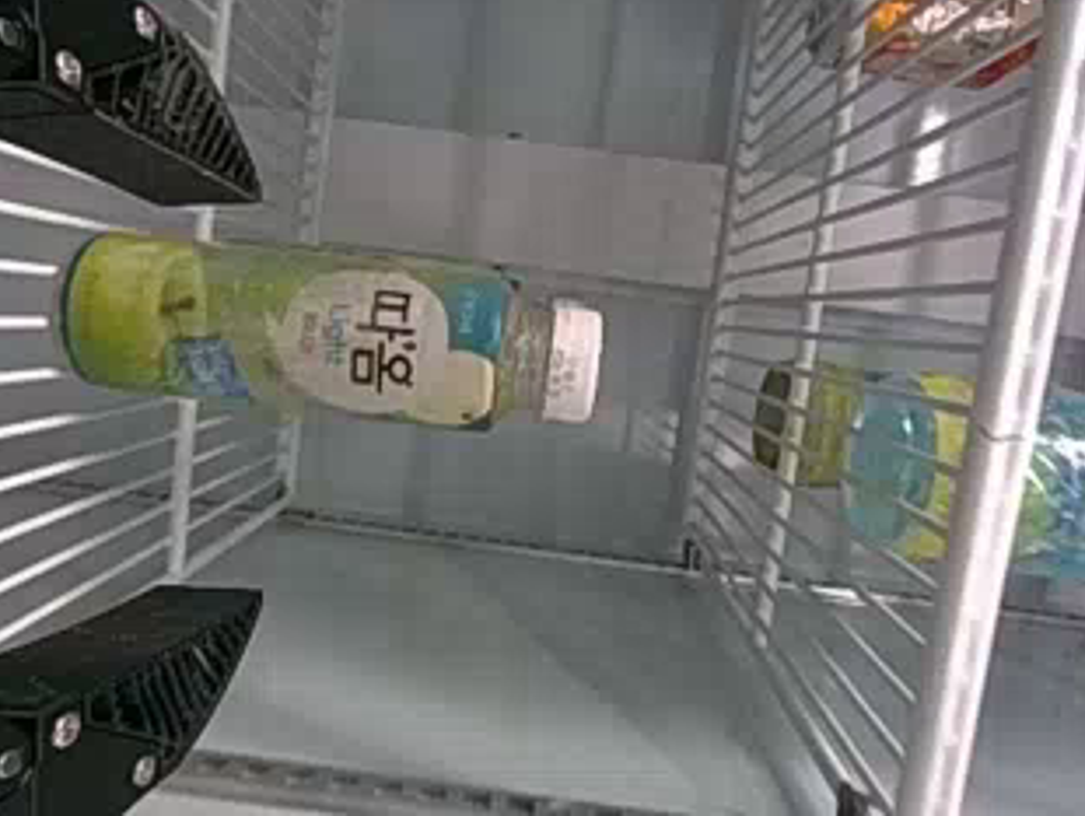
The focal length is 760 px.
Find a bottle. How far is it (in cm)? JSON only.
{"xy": [404, 337], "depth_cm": 24.5}
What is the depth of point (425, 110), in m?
0.528
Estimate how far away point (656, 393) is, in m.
0.534
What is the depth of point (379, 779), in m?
0.247
